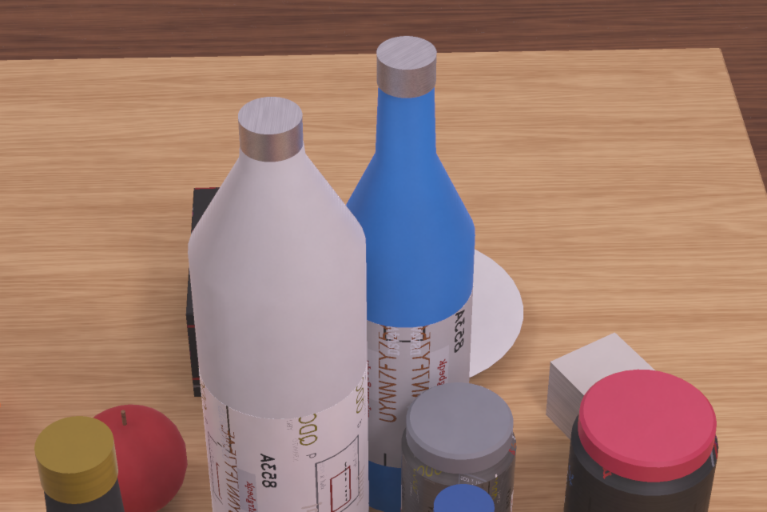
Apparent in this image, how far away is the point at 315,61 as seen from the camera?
1.396 metres

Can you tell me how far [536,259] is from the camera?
120.8 centimetres

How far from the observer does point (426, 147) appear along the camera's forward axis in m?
0.889

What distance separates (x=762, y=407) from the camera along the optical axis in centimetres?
109.8

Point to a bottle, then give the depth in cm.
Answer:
(410, 260), 90.8 cm

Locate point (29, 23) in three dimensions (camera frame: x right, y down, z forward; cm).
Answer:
(-54.4, -35.6, 266.5)

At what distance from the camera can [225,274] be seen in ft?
2.717

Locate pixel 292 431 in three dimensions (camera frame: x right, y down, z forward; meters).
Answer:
(-0.046, 0.089, 0.881)

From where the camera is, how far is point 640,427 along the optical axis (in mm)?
907

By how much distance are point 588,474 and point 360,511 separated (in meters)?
0.131

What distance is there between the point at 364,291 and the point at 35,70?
1.995 ft

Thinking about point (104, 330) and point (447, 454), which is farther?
point (104, 330)

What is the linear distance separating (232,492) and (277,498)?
0.089 ft

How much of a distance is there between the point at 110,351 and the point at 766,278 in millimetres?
448

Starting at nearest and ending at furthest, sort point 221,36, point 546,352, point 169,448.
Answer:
point 169,448
point 546,352
point 221,36

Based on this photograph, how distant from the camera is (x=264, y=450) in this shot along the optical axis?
2.921ft

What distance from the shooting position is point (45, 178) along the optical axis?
128.0cm

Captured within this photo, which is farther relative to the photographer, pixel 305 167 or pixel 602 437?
pixel 602 437
